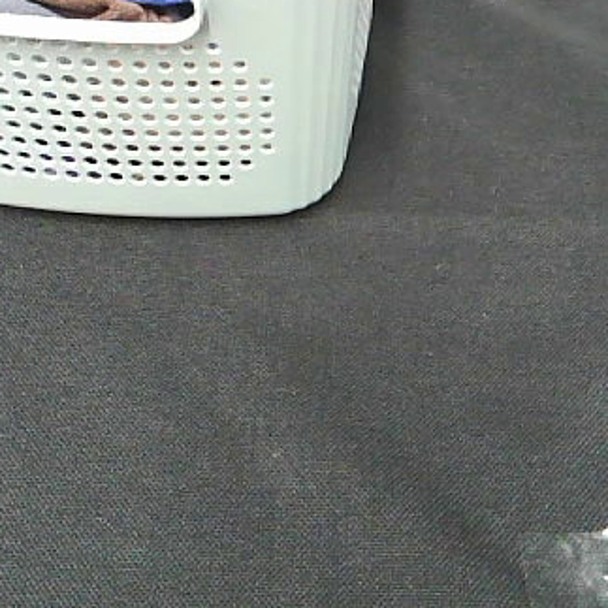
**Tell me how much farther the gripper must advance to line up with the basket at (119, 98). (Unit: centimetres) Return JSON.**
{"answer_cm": 28.4}

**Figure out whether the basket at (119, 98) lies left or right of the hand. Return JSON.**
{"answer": "left"}

